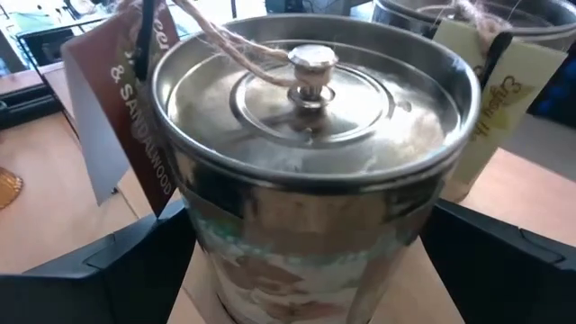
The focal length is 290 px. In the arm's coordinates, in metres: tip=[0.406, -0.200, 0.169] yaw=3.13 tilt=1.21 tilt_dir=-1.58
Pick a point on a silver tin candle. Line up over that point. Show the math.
Silver tin candle: pixel (310, 135)
Spot straight below the gripper: (315, 212)
Error right in the image ≈ -0.005 m
Error up in the image ≈ -0.017 m, after correcting for the viewing angle (in raw pixels, the point is above the landing spot)
Image right, in the arm's axes = (cos(yaw), sin(yaw)) = (cos(3.13), sin(3.13)) = (-1.000, 0.012)
Image up, in the arm's axes = (-sin(yaw), cos(yaw)) = (-0.012, -1.000)
Move = error right * image right + error up * image up = -0.005 * (-1.000, 0.012) + (-0.017) * (-0.012, -1.000) = (0.005, 0.017) m
New position = tip + move = (0.406, -0.200) + (0.005, 0.017) = (0.411, -0.183) m
Distance to move = sqrt(0.005^2 + 0.017^2) = 0.018 m
Lined up already (within 0.02 m)? 0.018 < 0.02, so yes
